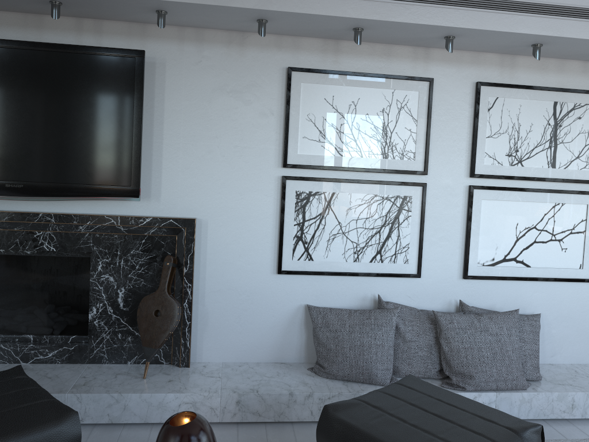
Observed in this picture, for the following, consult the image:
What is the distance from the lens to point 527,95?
9.24 feet

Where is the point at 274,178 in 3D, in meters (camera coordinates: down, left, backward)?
(-0.12, 0.11, -2.69)

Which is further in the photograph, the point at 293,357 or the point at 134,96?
the point at 293,357

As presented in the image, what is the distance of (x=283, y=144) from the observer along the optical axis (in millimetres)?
2684

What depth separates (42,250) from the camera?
8.32 ft

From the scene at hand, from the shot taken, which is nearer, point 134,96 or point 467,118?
point 134,96

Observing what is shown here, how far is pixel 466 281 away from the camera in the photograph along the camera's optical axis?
2855 millimetres

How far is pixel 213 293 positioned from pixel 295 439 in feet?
2.74

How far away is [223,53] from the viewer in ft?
8.60

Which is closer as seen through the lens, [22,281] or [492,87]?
[22,281]

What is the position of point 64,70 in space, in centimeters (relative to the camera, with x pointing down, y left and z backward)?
(-62, 109, -242)

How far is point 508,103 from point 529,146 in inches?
10.6

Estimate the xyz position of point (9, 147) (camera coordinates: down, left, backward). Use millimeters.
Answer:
(-250, 1347, -2409)

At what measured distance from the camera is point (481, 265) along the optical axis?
9.32 ft

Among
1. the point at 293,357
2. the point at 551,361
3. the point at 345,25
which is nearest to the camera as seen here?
the point at 345,25

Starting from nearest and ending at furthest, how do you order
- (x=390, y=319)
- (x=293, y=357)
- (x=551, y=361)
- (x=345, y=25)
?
1. (x=345, y=25)
2. (x=390, y=319)
3. (x=293, y=357)
4. (x=551, y=361)

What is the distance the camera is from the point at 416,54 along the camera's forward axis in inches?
108

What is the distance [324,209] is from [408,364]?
0.90 metres

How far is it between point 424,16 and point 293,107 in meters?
0.77

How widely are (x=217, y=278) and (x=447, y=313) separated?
121 cm

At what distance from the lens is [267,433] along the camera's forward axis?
2.30 metres

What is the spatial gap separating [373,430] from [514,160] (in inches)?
71.4

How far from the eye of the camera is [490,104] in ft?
9.17
